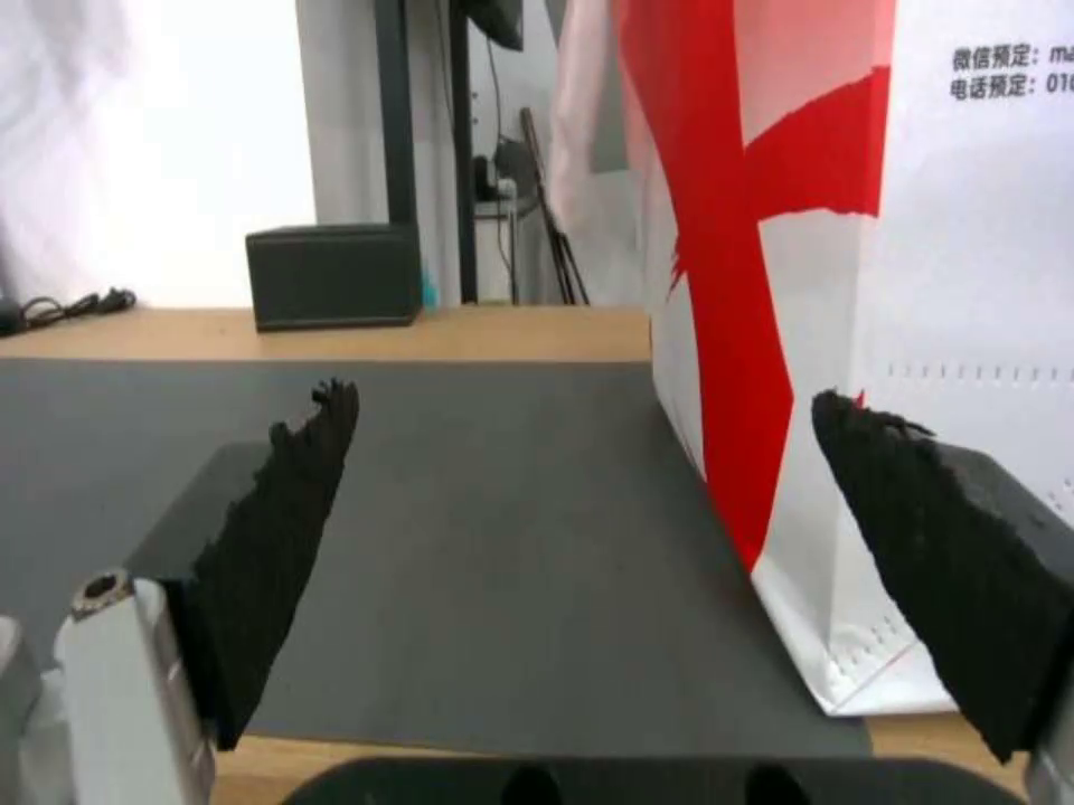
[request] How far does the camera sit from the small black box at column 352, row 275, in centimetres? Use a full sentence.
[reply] The estimated depth of the small black box at column 352, row 275 from the camera is 71.0 centimetres.
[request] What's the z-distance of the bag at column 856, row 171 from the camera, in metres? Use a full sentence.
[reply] Looking through the camera, the bag at column 856, row 171 is about 0.168 metres away.
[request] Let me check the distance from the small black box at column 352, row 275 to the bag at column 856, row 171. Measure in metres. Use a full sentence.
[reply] The small black box at column 352, row 275 and the bag at column 856, row 171 sit about 0.644 metres from each other.
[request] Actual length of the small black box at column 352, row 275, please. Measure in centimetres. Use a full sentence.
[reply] Lengthwise, the small black box at column 352, row 275 comes in at around 21.6 centimetres.
